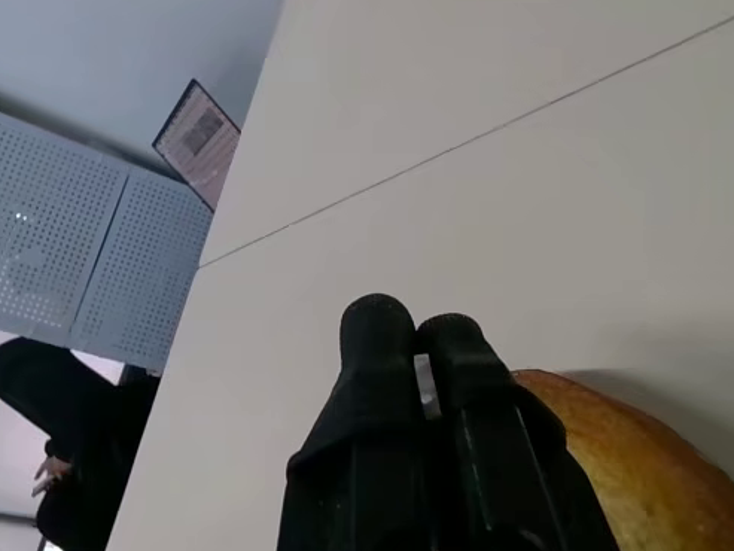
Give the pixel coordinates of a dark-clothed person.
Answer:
(57,414)

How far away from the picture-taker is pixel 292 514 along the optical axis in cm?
6.2

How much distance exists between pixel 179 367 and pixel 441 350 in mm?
514

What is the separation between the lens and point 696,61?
0.162m

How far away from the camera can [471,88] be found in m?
0.263

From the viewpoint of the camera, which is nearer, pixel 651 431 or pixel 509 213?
pixel 651 431

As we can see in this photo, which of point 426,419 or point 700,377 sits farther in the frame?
point 700,377

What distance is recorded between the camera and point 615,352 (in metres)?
0.146

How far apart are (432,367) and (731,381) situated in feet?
0.246

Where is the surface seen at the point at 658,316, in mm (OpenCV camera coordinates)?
(69, 10, 140)

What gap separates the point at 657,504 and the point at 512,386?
0.057 meters

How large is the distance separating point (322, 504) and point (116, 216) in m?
1.465

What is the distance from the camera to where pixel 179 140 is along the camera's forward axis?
105.5 centimetres

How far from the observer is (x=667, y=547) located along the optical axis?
10.2 centimetres

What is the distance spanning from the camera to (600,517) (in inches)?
2.42

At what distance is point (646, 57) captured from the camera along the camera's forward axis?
17.8cm

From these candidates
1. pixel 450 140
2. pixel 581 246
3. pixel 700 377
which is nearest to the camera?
pixel 700 377

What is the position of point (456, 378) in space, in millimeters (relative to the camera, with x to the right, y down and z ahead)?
(11, 13, 74)
